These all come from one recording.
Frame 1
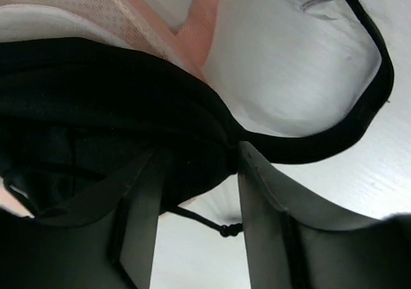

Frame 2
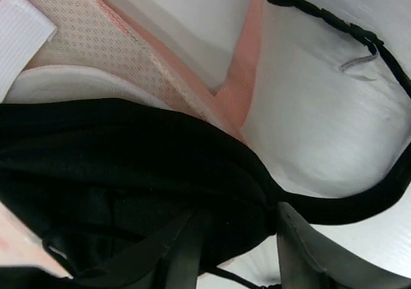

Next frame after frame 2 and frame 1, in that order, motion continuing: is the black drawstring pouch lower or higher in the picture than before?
higher
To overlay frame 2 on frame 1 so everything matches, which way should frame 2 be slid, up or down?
up
